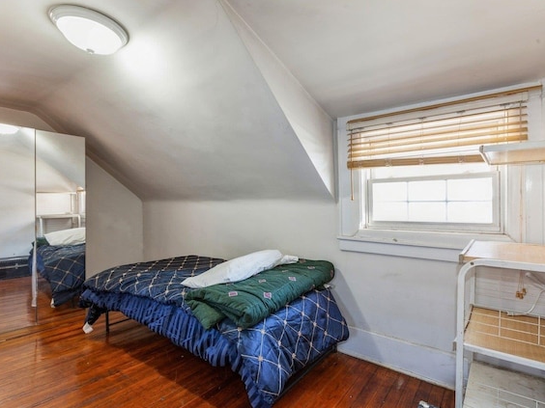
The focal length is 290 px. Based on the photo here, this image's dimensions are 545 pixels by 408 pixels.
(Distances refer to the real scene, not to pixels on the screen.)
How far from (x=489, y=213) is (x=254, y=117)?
156cm

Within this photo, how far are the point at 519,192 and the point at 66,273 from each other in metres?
3.97

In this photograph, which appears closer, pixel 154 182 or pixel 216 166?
pixel 216 166

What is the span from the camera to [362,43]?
1.46 metres

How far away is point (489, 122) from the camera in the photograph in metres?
1.64

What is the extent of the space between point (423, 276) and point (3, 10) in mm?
2827

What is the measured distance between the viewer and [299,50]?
62.4 inches

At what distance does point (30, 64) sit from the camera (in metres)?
2.15

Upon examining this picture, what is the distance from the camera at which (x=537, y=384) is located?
138 centimetres

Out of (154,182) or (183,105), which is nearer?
(183,105)

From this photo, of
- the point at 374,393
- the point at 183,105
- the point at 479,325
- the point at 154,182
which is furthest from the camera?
the point at 154,182

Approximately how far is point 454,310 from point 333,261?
853mm

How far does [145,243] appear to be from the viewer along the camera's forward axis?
13.5 feet

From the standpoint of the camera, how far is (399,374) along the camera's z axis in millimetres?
1922

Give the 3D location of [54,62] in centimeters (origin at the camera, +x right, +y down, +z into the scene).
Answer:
(-152, -99, 211)

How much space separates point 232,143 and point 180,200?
5.28ft

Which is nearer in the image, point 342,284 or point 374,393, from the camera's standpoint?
point 374,393

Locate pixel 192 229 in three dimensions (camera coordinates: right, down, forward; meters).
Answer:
(-0.93, 0.30, 3.48)

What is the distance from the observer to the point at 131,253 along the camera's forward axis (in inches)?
161

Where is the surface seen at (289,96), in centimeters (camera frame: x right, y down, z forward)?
(11, -65, 178)

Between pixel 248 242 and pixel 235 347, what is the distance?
56.3 inches

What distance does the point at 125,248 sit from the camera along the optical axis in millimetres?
4007

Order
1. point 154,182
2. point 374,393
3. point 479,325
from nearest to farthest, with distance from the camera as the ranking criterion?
1. point 479,325
2. point 374,393
3. point 154,182
